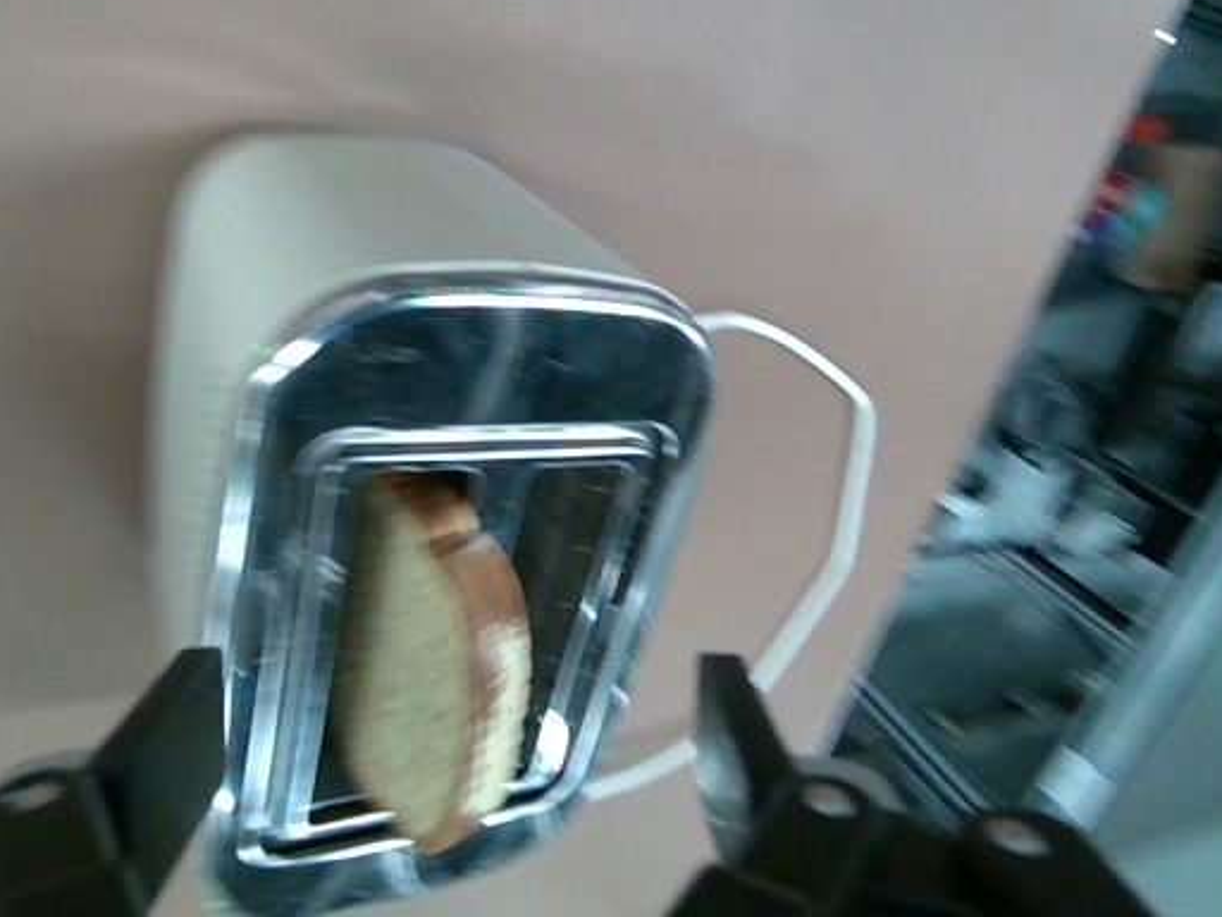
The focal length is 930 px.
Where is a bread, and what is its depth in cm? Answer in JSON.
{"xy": [437, 660], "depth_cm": 24.9}
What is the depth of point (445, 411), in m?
0.250
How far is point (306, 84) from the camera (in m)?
0.372
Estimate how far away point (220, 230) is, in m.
0.305
